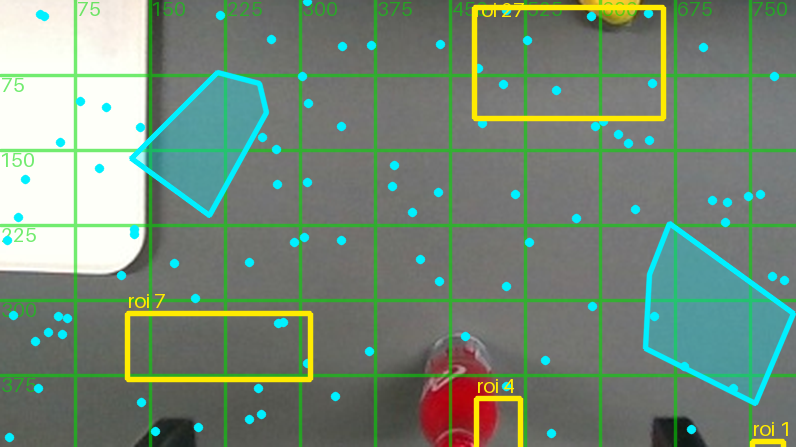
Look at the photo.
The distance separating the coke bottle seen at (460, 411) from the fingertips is three hundred forty millimetres.
